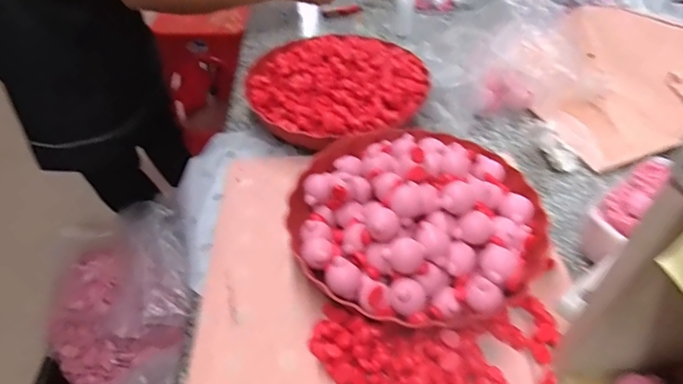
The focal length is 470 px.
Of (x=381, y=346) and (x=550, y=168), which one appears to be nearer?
(x=381, y=346)

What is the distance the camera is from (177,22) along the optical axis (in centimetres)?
136.5

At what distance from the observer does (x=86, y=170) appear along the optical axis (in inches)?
40.22

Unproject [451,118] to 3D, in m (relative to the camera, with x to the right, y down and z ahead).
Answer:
(0.140, -0.094, 0.594)

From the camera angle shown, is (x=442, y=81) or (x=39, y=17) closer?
(x=442, y=81)

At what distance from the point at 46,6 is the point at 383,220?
726 mm

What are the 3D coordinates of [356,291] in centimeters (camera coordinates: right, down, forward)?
(1.3, 8.4, 39.6)

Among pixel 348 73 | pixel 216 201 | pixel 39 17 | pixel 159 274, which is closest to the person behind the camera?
pixel 216 201

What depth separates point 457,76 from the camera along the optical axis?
0.654 metres

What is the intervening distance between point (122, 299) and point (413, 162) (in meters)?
0.816

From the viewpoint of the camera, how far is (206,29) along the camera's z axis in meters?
1.379

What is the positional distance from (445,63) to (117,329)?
2.748ft

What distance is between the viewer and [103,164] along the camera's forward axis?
1041 mm

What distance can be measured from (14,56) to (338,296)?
30.15 inches

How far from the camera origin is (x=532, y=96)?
0.640 m

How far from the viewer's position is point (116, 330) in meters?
0.978

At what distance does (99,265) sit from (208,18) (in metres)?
0.743

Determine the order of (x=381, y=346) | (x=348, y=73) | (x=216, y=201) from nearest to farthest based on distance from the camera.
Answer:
(x=381, y=346), (x=216, y=201), (x=348, y=73)

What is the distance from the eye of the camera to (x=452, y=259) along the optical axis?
0.410 m

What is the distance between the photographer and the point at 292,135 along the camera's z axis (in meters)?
0.543

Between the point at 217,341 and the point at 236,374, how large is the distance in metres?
0.037

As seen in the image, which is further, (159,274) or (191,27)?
(191,27)

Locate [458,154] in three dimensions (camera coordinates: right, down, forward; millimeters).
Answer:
(112, -37, 450)
